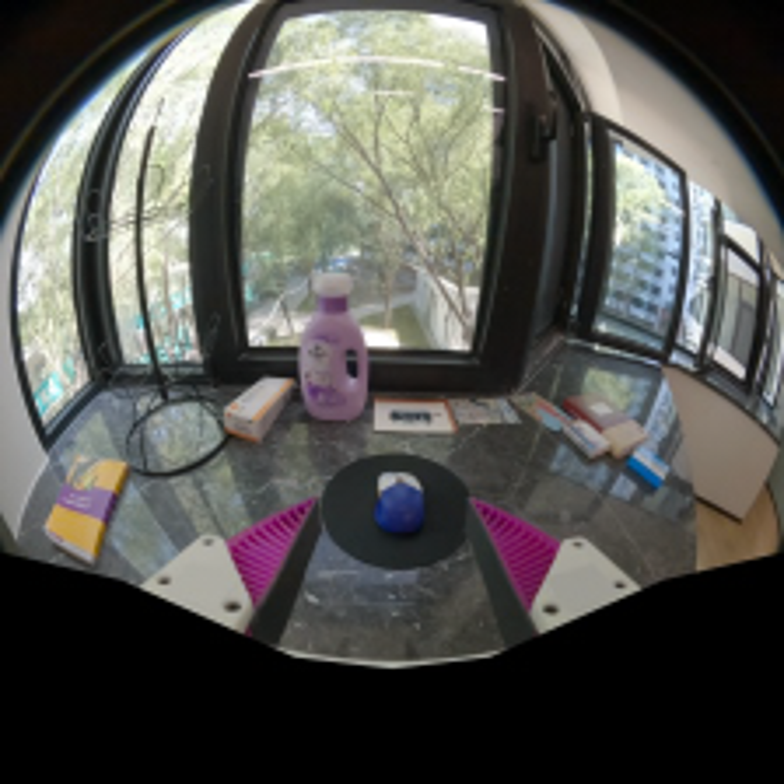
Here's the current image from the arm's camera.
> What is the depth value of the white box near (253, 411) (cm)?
~50.2 centimeters
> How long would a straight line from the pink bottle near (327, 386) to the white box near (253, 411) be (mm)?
~141 millimeters
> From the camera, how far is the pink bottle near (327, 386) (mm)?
~543 millimeters
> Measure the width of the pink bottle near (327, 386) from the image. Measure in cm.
~10.4 centimeters
